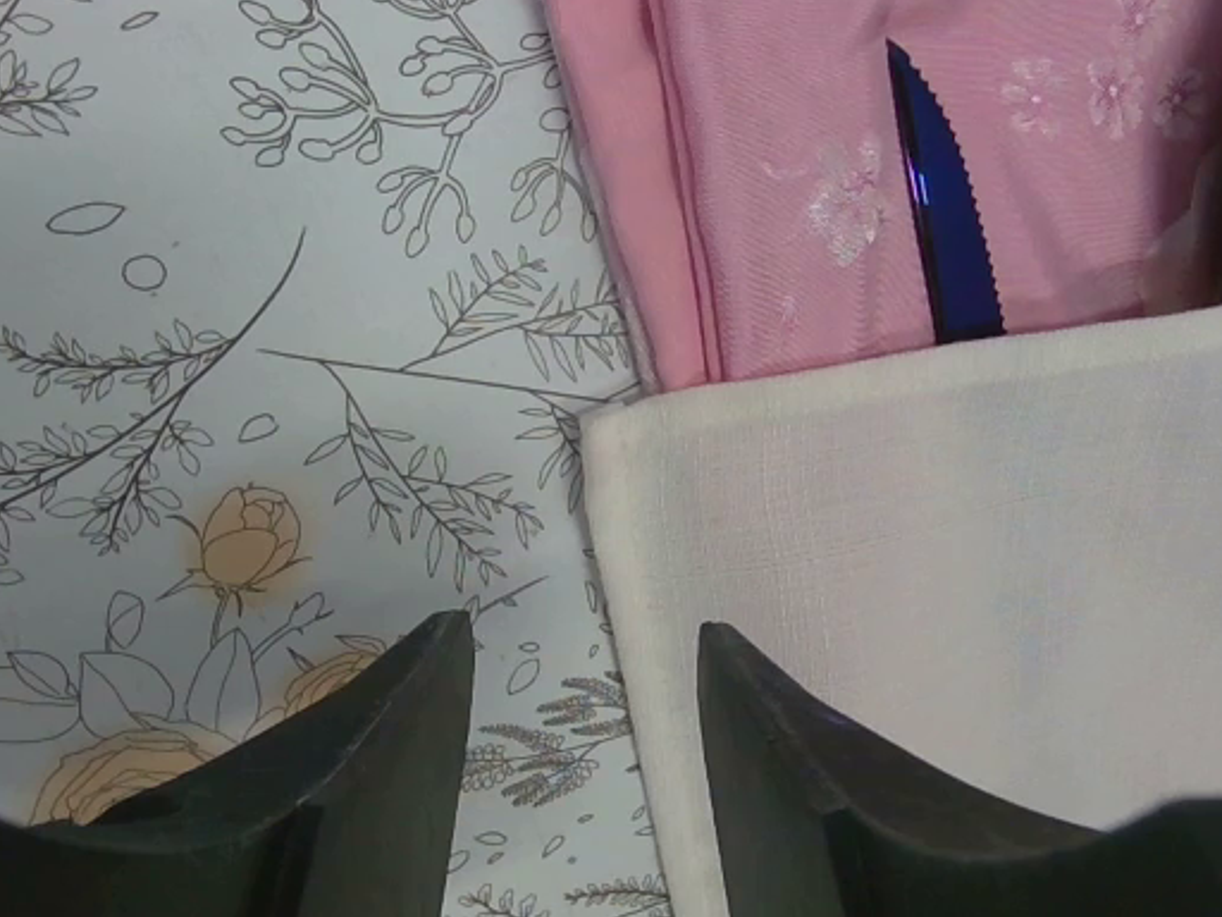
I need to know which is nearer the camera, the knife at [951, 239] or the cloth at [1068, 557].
The knife

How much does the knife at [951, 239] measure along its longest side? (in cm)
5.6 centimetres

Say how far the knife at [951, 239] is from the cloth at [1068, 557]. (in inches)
3.4 inches

